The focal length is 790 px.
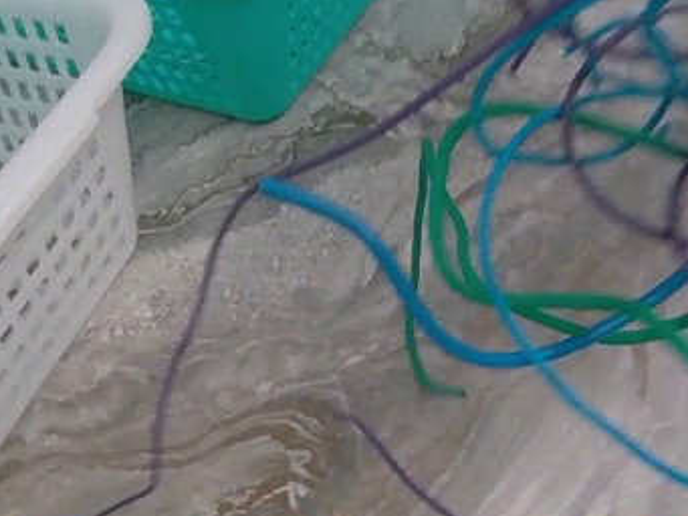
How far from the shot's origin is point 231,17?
0.302 m

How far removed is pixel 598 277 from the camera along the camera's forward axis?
291mm

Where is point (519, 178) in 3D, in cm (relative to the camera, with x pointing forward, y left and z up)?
(32.7, -7.2, 3.3)

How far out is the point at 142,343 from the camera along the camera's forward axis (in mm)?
308

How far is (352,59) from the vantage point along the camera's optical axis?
1.298ft

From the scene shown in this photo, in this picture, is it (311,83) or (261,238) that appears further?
(311,83)

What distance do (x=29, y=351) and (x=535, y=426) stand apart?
17.6 centimetres

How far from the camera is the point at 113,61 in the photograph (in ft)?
0.806

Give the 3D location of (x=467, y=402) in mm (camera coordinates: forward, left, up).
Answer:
(268, -42, -49)

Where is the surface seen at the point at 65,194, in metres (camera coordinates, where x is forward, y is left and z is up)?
(0.254, 0.090, 0.021)

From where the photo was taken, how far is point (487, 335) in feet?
0.928

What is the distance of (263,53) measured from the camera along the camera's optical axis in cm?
33.1

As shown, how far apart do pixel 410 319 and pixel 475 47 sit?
159 millimetres

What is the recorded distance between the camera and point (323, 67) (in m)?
0.396

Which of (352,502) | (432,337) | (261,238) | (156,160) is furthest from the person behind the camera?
(156,160)

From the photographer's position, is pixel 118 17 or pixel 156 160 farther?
pixel 156 160

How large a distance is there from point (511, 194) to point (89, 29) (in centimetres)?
17.3

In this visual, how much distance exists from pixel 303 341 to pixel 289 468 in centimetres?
5.0

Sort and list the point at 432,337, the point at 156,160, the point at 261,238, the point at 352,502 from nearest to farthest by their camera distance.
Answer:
the point at 352,502
the point at 432,337
the point at 261,238
the point at 156,160

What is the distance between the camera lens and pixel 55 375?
0.306m

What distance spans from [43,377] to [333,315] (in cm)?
11.1

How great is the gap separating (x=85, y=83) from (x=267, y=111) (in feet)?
0.438

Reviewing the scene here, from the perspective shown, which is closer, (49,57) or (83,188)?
(83,188)
